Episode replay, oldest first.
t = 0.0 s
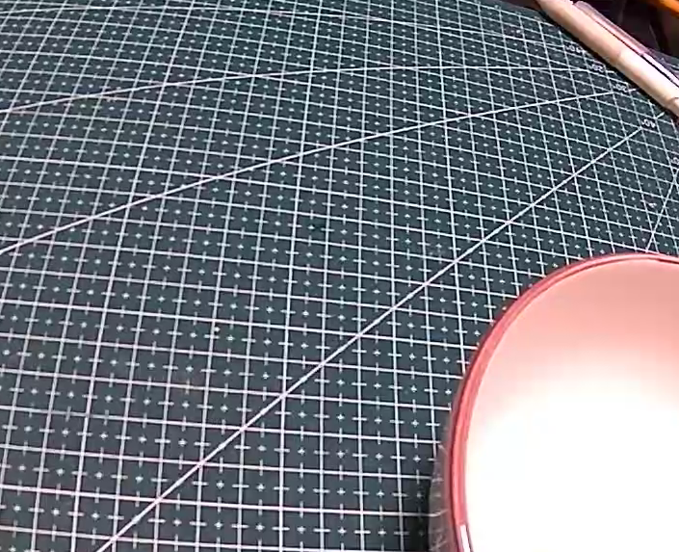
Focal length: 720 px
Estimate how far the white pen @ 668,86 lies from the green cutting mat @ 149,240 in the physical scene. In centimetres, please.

about 23.3 centimetres

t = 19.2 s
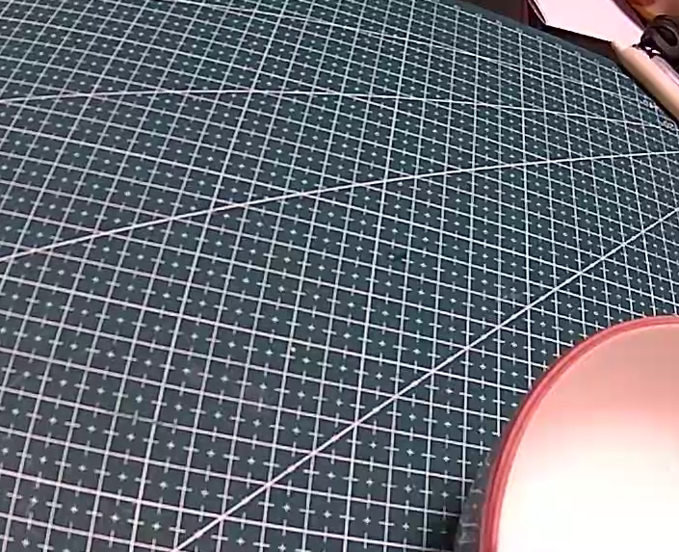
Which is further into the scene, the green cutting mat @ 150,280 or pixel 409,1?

pixel 409,1

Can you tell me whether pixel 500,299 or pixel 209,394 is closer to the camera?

pixel 209,394

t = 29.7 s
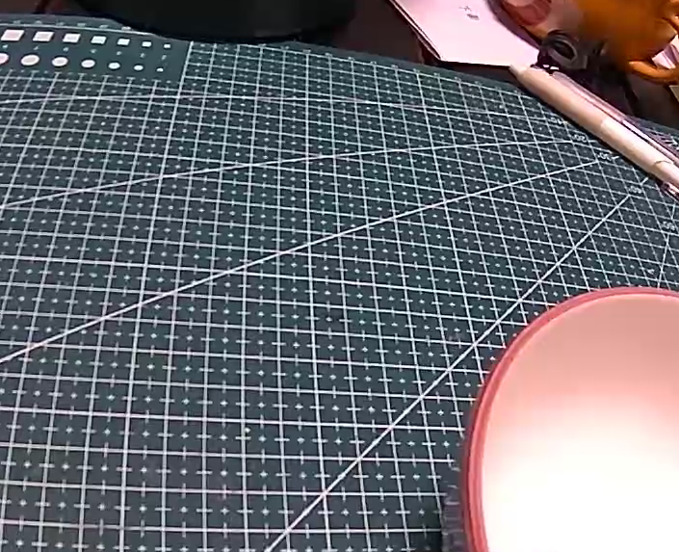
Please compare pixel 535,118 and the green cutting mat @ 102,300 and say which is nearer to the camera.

the green cutting mat @ 102,300

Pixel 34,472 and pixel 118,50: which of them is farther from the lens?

pixel 118,50

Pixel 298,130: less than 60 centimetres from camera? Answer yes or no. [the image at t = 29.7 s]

yes

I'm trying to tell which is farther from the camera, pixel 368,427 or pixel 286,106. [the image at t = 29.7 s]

pixel 286,106

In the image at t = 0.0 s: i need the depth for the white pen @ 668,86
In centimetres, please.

about 29.5 centimetres

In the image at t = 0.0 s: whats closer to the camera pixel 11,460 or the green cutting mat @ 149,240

pixel 11,460

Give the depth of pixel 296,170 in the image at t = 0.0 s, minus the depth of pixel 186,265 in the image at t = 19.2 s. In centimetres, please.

3.3 centimetres

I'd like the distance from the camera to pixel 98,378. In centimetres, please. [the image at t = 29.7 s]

about 17.8 centimetres

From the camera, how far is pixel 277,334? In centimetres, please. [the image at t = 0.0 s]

about 19.3 centimetres

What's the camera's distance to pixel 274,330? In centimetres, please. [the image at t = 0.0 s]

about 19.3 centimetres

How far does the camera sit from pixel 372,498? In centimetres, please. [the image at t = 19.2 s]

about 17.0 centimetres

